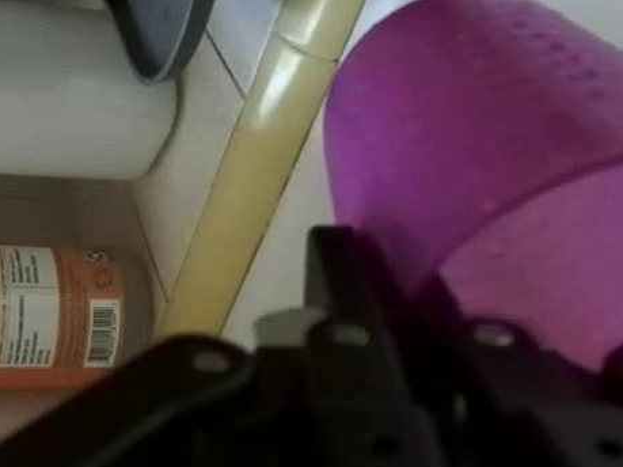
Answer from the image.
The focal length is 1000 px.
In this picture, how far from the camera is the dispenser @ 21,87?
41.0 cm.
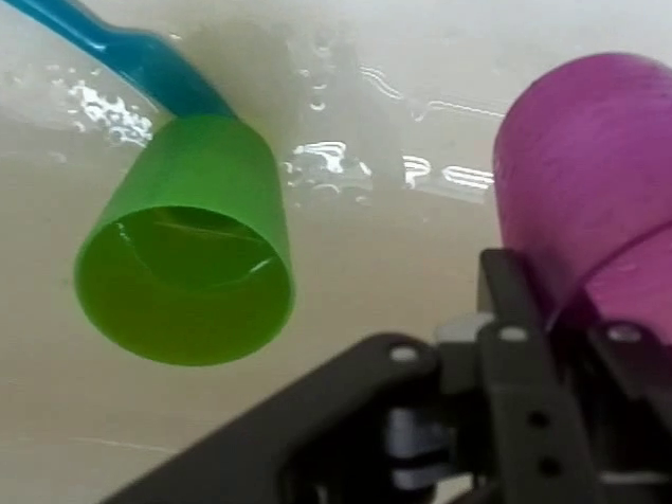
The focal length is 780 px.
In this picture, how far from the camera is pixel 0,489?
44.7 cm.
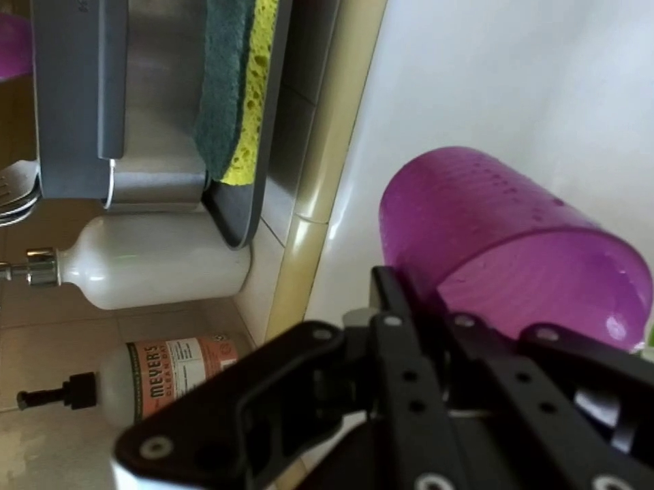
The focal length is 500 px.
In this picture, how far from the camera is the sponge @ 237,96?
26.3 cm.
